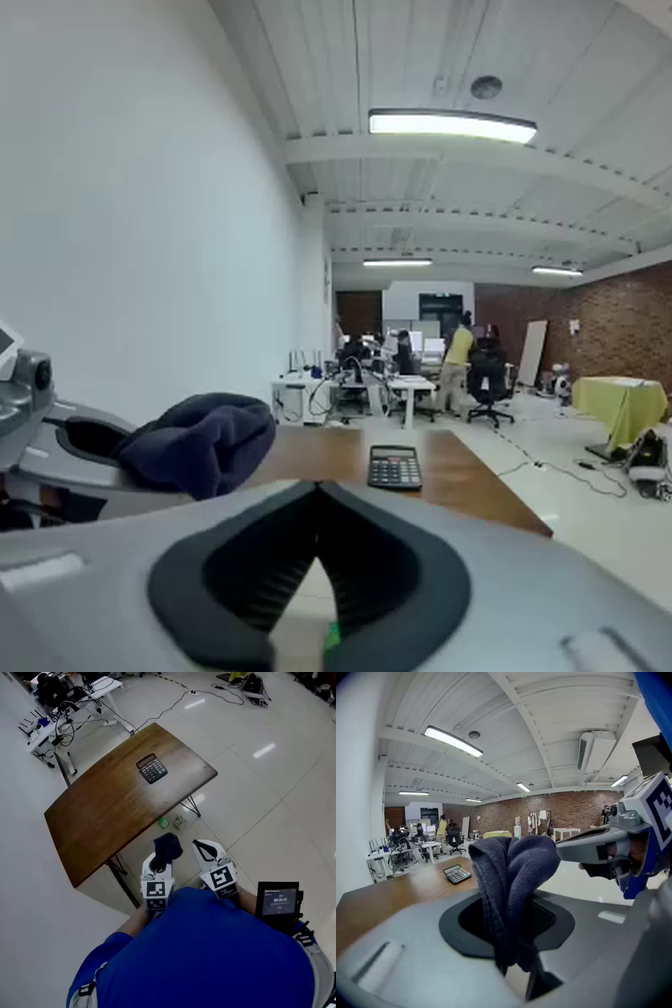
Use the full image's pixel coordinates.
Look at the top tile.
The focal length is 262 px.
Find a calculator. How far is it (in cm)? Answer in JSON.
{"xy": [396, 467], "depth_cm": 58.5}
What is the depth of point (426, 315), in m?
4.732
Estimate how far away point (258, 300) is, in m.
1.784
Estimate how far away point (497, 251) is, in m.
4.231
